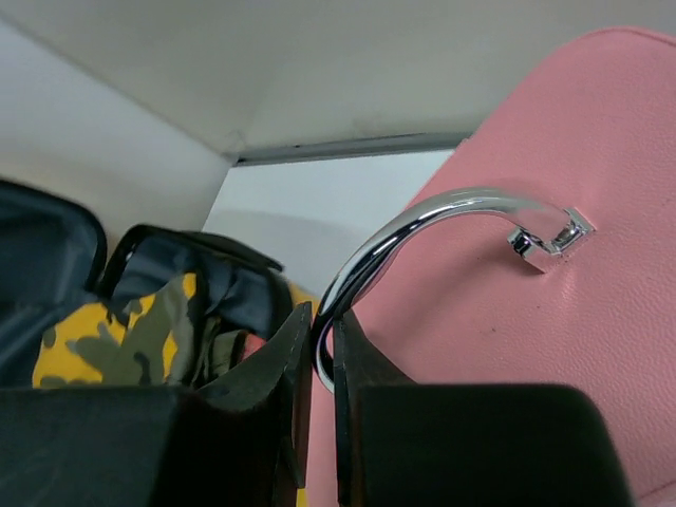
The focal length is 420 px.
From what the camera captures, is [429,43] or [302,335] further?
[429,43]

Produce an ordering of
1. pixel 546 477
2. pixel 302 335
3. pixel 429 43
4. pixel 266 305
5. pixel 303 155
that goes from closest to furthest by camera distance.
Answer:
pixel 546 477 → pixel 302 335 → pixel 429 43 → pixel 266 305 → pixel 303 155

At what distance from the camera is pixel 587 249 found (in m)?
0.128

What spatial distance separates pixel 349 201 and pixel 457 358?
352 mm

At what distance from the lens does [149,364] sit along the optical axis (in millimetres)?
449

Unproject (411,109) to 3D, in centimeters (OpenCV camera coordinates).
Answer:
(7.3, -15.1, 42.9)

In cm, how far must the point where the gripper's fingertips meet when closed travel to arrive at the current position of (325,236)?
33.6

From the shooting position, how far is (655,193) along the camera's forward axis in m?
0.121

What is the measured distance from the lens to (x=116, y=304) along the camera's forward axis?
50.6 centimetres

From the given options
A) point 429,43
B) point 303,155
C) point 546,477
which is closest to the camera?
point 546,477

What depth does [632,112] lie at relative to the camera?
0.132m

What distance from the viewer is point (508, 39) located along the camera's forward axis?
0.301m

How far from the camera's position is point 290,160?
24.03 inches

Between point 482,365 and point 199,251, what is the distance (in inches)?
15.62

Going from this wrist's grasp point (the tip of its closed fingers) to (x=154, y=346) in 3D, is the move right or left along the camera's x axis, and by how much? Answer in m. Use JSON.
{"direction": "left", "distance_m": 0.196}

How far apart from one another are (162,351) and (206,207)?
1.197ft

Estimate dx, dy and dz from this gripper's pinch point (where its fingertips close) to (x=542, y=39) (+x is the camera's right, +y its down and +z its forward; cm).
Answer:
(14.6, -17.1, 13.9)

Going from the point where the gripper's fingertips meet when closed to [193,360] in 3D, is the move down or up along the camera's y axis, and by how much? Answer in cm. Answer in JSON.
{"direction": "down", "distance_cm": 7.9}

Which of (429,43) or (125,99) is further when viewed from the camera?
(125,99)

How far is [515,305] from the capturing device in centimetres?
13.7

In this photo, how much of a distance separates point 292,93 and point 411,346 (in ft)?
1.398

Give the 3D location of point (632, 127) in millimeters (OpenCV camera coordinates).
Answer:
(93, -41, 131)

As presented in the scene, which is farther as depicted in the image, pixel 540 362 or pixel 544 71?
pixel 544 71

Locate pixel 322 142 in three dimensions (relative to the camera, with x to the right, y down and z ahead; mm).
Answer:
(-24, -157, 574)

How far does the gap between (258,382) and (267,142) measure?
0.605 metres

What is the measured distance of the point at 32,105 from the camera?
0.565 metres

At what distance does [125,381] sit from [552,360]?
0.472 m
